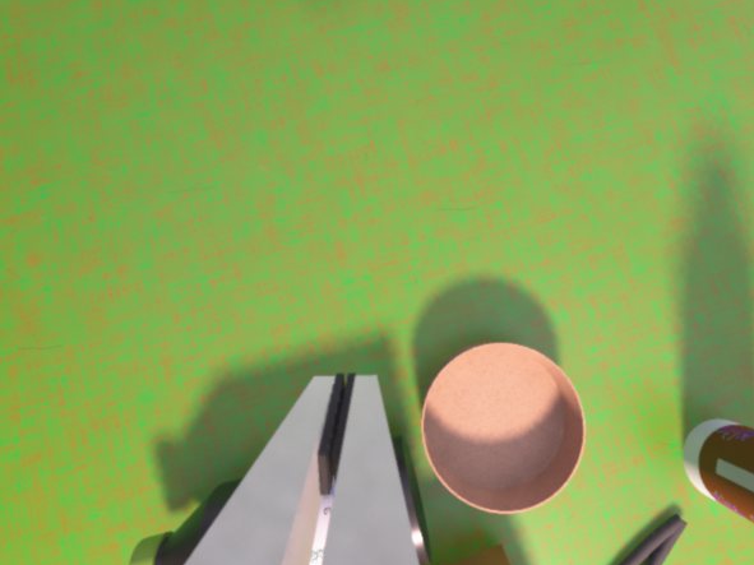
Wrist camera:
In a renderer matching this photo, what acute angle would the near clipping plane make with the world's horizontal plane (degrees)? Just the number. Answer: 7
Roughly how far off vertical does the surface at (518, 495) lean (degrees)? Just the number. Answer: 2
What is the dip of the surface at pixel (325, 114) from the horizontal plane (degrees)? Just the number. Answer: 0
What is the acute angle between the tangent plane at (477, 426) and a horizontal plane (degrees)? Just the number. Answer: 0
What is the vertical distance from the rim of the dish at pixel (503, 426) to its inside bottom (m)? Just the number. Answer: 0.03
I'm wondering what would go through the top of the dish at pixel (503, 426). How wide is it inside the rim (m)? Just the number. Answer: 0.09
